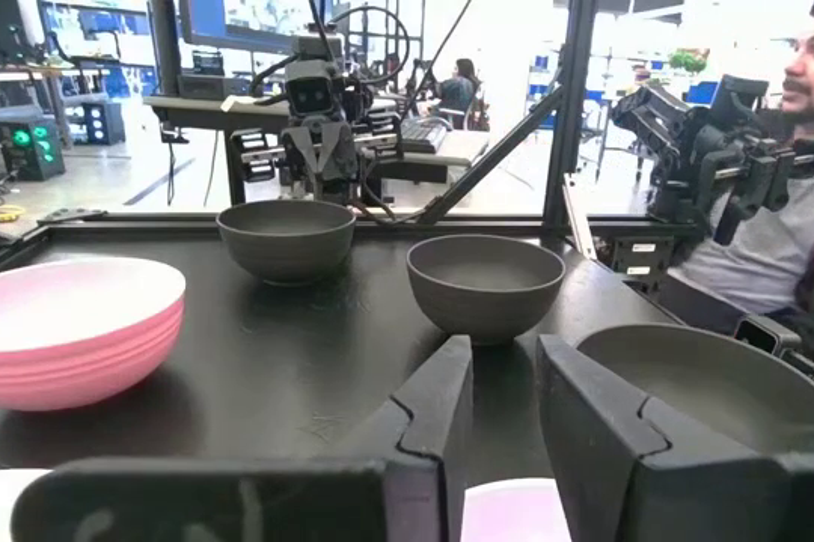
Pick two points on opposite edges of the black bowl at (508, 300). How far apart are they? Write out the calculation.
Physical span ≈ 12.3 cm
Edge pixels: (413, 289), (558, 289)
Apparent span = 558 - 413 = 145 px
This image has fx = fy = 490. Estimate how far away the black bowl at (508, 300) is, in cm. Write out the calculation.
Distance = focal length × physical span / apparent span = 490 × 12.3 / 145 = 41.6 cm
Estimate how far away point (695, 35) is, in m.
3.964
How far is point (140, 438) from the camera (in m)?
0.325
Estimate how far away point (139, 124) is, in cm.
500.7
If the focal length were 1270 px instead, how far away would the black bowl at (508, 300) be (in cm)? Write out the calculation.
Distance = focal length × physical span / apparent span = 1270 × 12.3 / 145 = 107.7 cm
